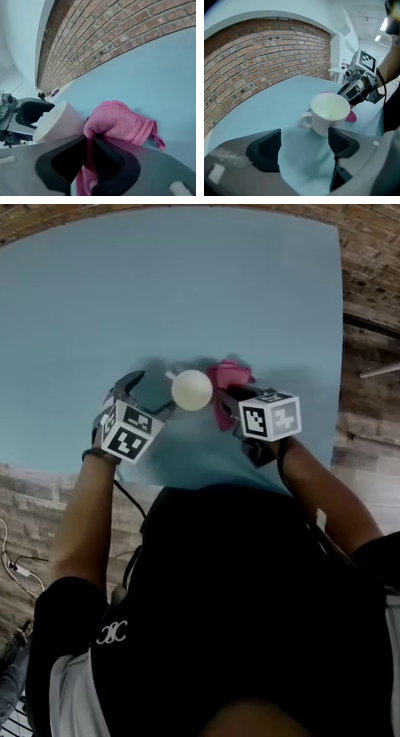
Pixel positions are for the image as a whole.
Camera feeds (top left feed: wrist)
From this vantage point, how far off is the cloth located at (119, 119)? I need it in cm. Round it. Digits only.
10
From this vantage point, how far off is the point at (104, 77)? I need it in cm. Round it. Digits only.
40
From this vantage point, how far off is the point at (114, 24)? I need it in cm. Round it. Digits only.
38
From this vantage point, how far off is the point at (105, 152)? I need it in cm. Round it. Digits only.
8
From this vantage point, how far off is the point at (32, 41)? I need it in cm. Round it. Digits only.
64
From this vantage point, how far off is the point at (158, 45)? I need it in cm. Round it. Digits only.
28
